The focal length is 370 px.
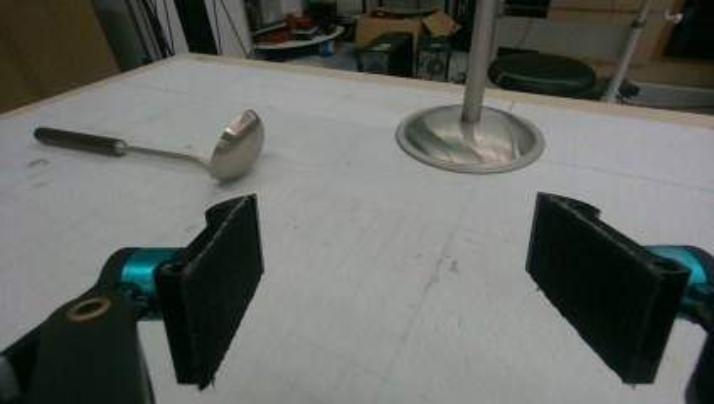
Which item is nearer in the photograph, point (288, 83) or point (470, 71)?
point (470, 71)

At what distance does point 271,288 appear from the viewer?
0.230 metres

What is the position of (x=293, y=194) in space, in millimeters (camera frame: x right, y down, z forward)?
(-53, -7, 311)

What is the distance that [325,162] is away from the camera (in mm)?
351

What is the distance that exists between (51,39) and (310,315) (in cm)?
207.9

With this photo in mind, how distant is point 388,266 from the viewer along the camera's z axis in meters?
0.241

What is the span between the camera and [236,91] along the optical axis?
521 mm

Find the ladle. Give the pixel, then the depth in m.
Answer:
(228, 147), 0.297 m

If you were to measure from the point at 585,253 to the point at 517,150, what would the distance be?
0.281 m

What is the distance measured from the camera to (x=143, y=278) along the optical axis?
7.1 cm

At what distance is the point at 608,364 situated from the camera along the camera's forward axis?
0.074 meters

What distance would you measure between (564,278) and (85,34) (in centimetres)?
225.9

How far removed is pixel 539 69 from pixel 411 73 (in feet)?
2.893

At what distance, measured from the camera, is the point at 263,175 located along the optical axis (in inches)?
13.25

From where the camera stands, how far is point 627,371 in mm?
69

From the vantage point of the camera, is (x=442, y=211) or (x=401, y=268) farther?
(x=442, y=211)

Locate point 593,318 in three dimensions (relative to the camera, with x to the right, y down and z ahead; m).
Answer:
(0.051, 0.025, 0.078)

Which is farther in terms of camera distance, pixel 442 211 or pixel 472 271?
pixel 442 211
